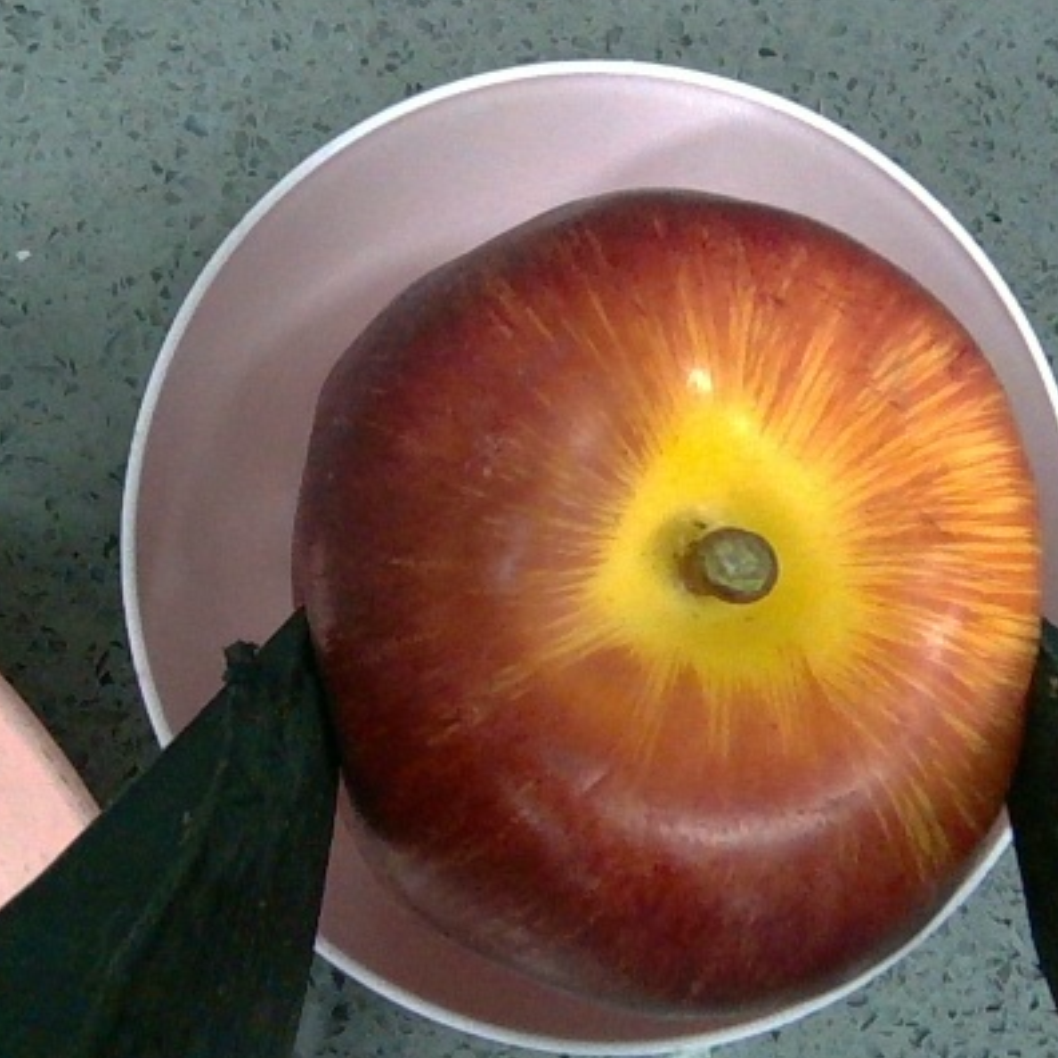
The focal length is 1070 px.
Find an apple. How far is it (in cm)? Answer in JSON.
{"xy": [669, 541], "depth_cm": 8.5}
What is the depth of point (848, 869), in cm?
8.3
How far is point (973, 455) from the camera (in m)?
0.09
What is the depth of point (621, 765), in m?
0.08
